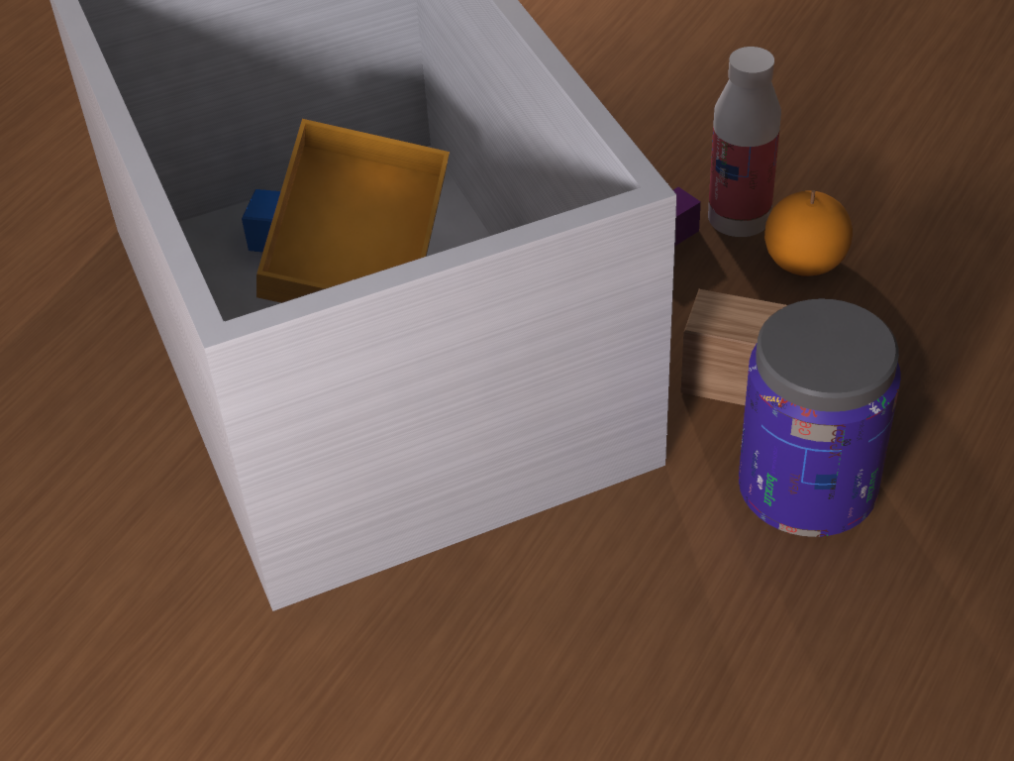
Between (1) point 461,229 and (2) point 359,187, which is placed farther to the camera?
(1) point 461,229

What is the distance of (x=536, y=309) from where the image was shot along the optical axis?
33.64 inches

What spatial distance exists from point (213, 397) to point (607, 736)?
282 millimetres

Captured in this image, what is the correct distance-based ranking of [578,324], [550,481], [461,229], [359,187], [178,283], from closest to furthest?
[178,283] → [578,324] → [550,481] → [359,187] → [461,229]

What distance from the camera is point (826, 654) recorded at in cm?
89.7

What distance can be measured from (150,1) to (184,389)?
0.849 feet

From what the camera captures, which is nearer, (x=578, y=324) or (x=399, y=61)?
(x=578, y=324)

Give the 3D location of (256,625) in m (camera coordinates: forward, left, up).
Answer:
(0.928, 0.147, -0.144)

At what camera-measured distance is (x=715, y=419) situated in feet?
3.358

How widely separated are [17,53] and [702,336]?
691mm

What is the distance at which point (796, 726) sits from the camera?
866 millimetres

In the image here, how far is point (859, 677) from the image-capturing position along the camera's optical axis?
88.5cm

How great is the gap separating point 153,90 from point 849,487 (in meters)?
0.545

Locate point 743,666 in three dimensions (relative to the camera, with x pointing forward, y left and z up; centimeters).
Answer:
(89.4, -13.3, -16.1)

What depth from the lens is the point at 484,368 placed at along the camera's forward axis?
869 mm

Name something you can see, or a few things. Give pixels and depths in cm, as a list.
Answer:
- tray (349,210): 102.6 cm

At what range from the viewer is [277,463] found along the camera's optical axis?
85.2 cm

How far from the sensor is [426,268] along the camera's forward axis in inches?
31.85
